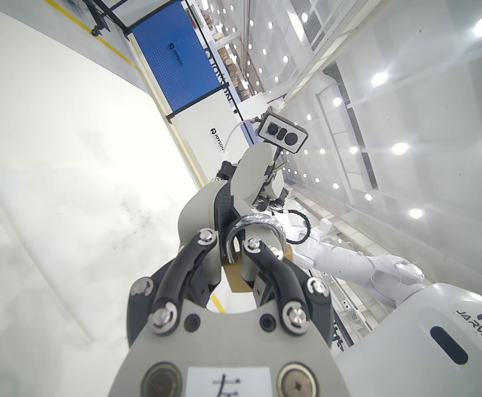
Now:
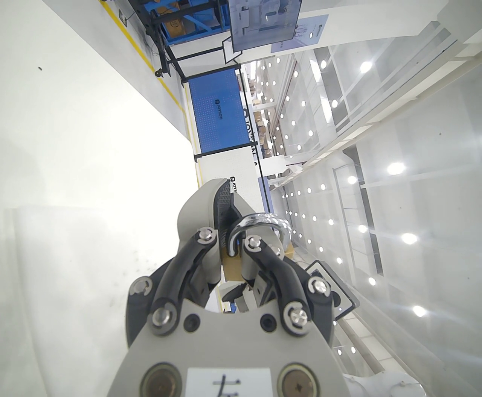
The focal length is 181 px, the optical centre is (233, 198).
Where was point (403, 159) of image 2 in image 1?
[386, 67]
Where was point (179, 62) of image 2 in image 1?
[114, 11]
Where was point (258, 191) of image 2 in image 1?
[244, 139]
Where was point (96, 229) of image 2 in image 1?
[72, 186]
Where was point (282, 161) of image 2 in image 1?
[261, 100]
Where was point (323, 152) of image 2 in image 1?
[302, 78]
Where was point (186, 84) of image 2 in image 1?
[131, 35]
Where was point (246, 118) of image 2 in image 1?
[210, 60]
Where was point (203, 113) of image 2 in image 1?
[162, 65]
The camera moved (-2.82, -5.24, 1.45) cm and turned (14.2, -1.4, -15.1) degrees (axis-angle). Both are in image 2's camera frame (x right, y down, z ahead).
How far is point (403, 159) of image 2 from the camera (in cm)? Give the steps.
Match in image 1: (386, 67)
Lens distortion: too large to triangulate
Depth by eye: about 366.0 cm
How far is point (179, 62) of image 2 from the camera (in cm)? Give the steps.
Match in image 1: (114, 11)
Lens distortion: too large to triangulate
Depth by eye: about 291.6 cm
